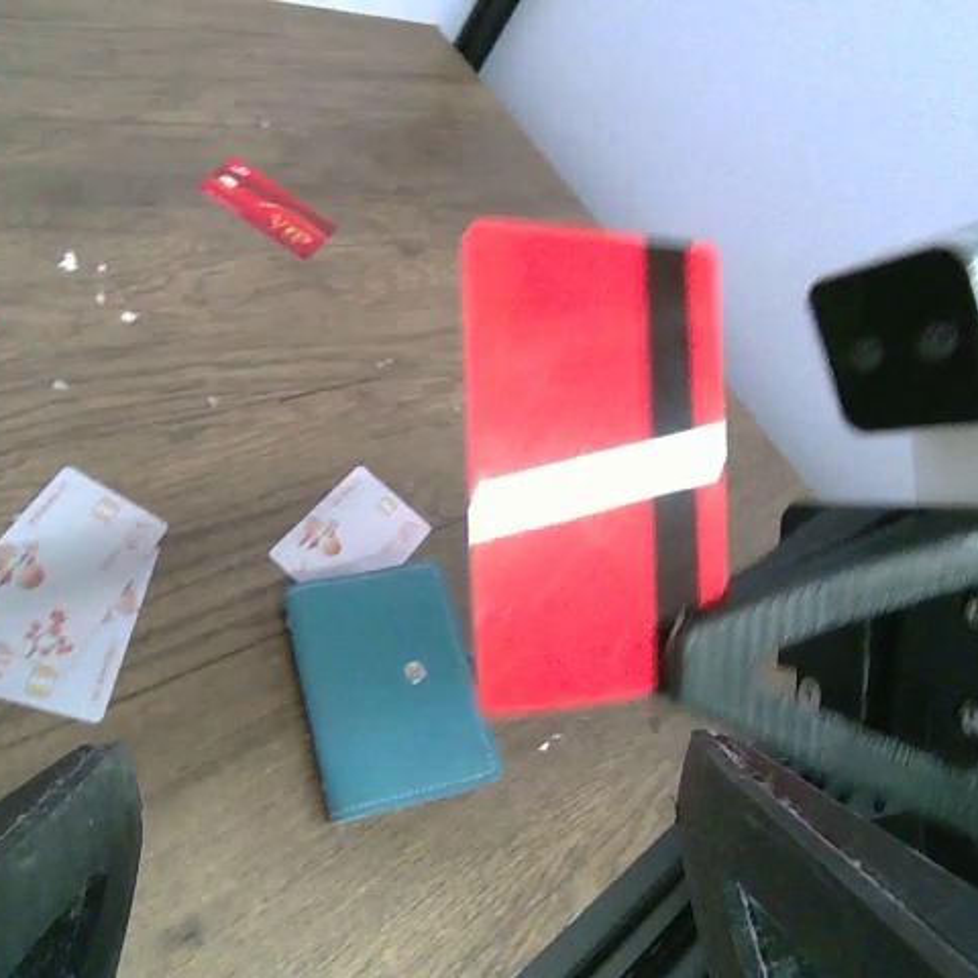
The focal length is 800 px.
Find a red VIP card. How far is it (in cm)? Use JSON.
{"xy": [237, 184], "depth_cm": 53.4}
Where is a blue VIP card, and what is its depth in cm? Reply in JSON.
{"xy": [400, 732], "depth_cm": 33.9}
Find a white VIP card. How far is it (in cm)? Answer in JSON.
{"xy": [37, 595], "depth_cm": 32.8}
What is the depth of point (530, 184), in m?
0.73
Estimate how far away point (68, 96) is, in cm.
50.4
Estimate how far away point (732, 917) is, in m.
0.08
